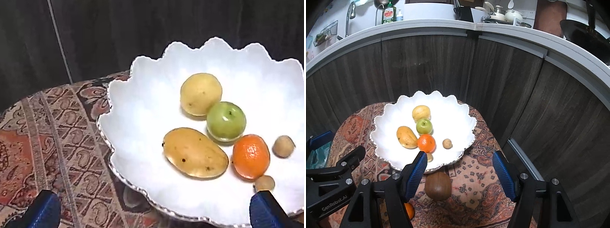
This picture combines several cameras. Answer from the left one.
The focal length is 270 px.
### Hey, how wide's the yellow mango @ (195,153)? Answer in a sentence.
The real width of the yellow mango @ (195,153) is roughly 0.048 m.

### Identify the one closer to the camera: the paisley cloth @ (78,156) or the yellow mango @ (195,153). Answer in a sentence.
Checking the paisley cloth @ (78,156) against the yellow mango @ (195,153), the one with less depth is the yellow mango.

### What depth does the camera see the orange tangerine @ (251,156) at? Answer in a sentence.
In camera coordinates, the orange tangerine @ (251,156) has a depth of 0.269 m.

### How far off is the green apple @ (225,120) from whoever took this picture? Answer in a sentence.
The distance between the lens and the green apple @ (225,120) is 0.305 m.

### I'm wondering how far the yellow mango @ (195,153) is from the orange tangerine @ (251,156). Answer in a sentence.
From the orange tangerine @ (251,156) to the yellow mango @ (195,153) it is 0.060 m.

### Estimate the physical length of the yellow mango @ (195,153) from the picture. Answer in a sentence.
At its longest, the yellow mango @ (195,153) measures roughly 0.075 m.

